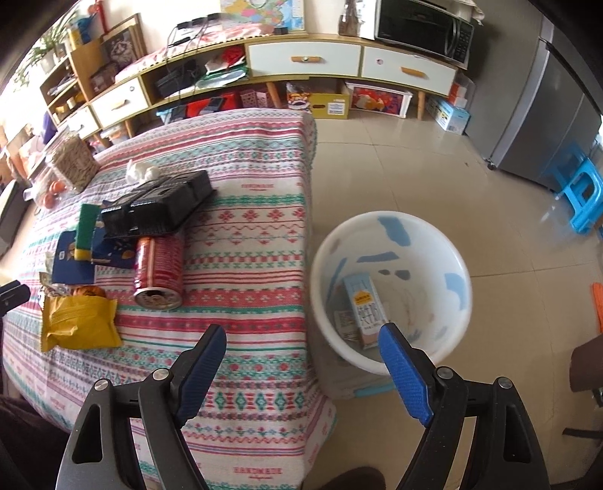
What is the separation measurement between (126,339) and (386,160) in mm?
895

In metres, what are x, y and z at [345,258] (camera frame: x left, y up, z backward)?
(-0.058, 0.009, -0.314)

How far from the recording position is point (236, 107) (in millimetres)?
915

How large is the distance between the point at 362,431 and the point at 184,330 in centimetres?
43.0

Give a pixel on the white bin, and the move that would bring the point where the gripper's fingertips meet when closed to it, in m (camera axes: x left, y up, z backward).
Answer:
[392,290], offset (-0.157, -0.009, -0.258)

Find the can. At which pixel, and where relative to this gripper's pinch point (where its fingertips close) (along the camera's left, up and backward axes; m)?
(160,271), offset (0.121, 0.031, -0.041)

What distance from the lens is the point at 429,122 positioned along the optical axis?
0.948 m

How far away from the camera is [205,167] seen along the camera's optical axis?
0.292 metres

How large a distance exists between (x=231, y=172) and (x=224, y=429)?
11.51 inches

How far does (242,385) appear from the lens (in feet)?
0.569

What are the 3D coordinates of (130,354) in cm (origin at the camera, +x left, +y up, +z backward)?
(17.6, -9.0, -17.5)

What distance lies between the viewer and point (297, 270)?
0.223 m

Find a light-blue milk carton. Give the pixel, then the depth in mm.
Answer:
(366, 305), 339 mm

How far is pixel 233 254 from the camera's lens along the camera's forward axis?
8.92 inches

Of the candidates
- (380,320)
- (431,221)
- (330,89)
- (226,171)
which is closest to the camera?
(226,171)

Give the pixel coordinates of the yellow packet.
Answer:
(77, 324)

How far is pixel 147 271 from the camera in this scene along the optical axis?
164 millimetres

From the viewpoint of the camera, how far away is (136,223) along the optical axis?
0.174 m

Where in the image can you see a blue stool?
(582, 196)

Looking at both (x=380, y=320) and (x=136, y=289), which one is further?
(x=380, y=320)

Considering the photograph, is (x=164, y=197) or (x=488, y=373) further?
(x=488, y=373)

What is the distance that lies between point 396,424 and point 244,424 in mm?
413
